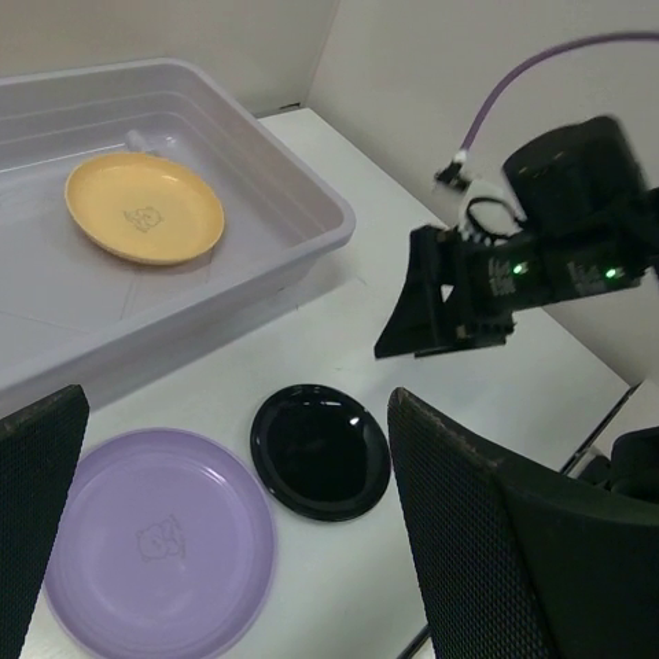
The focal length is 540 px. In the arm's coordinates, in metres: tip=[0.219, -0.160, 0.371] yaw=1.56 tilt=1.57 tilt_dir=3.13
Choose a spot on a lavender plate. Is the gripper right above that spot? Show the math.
Lavender plate: pixel (159, 573)
Going straight down, the gripper lands at: (136, 637)
Gap right in the image: about 0.012 m
Gap up in the image: about 0.049 m
Image right, in the arm's axes = (cos(yaw), sin(yaw)) = (cos(1.56), sin(1.56)) = (0.011, 1.000)
Image up, in the arm's axes = (-sin(yaw), cos(yaw)) = (-1.000, 0.011)
Move = gap right * image right + gap up * image up = 0.012 * (0.011, 1.000) + 0.049 * (-1.000, 0.011) = (-0.049, 0.013) m
Target = tip + move = (0.219, -0.160) + (-0.049, 0.013) = (0.170, -0.147) m
Distance to move = sqrt((-0.049)^2 + 0.013^2) = 0.051 m
Lined up (within 0.02 m)? 0.051 >= 0.02, so no
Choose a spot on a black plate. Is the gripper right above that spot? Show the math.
Black plate: pixel (320, 453)
Going straight down, the gripper lands at: (136, 637)
Gap right in the image: about 0.160 m
Gap up in the image: about 0.175 m
Image right, in the arm's axes = (cos(yaw), sin(yaw)) = (cos(1.56), sin(1.56)) = (0.011, 1.000)
Image up, in the arm's axes = (-sin(yaw), cos(yaw)) = (-1.000, 0.011)
Move = gap right * image right + gap up * image up = 0.160 * (0.011, 1.000) + 0.175 * (-1.000, 0.011) = (-0.173, 0.162) m
Target = tip + move = (0.219, -0.160) + (-0.173, 0.162) = (0.046, 0.002) m
Distance to move = sqrt((-0.173)^2 + 0.162^2) = 0.237 m
Lined up (within 0.02 m)? 0.237 >= 0.02, so no
